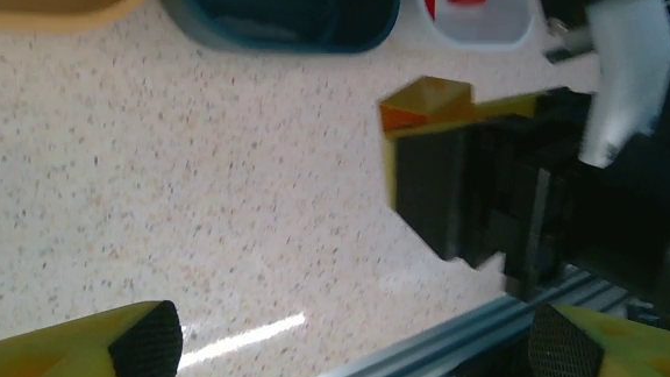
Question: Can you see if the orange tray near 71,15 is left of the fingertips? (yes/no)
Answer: yes

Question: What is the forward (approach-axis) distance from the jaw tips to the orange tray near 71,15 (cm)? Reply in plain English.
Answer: The axial distance from the jaws to the orange tray near 71,15 is 14.6 centimeters.

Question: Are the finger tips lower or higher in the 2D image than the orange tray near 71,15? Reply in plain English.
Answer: The finger tips are lower in the 2D image.

